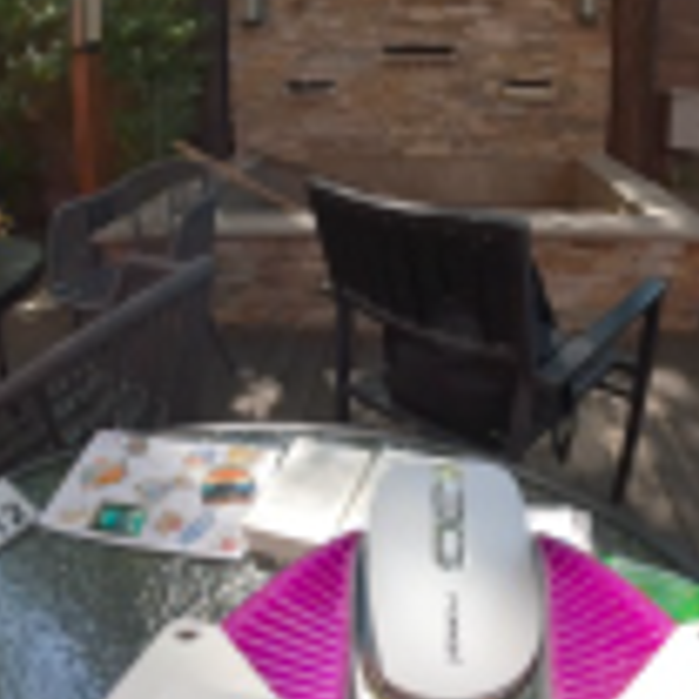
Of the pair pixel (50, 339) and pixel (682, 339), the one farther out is pixel (50, 339).
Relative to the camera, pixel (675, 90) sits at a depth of 3.42 m.
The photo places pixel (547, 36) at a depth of 3.32 m.
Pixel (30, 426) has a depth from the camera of 0.83 m.
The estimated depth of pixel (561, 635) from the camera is 0.10 m.
